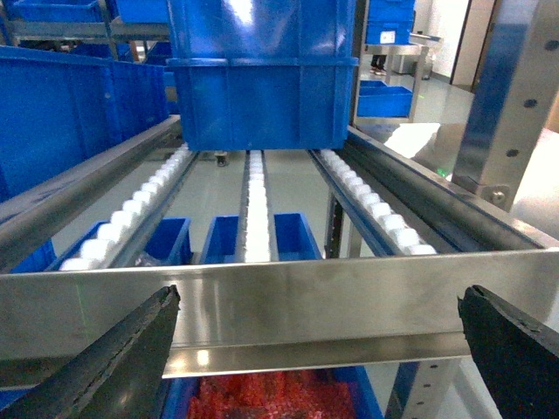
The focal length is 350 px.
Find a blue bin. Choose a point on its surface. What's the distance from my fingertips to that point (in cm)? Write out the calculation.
Where the fingertips would meet: at (317, 296), depth ≈ 10.1 cm
Blue bin: at (249, 104), depth ≈ 65.0 cm
Forward = object depth − fingertip depth = 65.0 − 10.1 = 54.9 cm
Right of the fingertips ≈ -7.7 cm
Down from the fingertips ≈ -23.3 cm
Total distance = √(forward² + right² + down²) = √(54.9² + (-7.7)² + (-23.3)²) = 60.1 cm
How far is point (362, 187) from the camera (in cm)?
47.8
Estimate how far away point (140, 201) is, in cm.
42.5
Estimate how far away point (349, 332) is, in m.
0.27
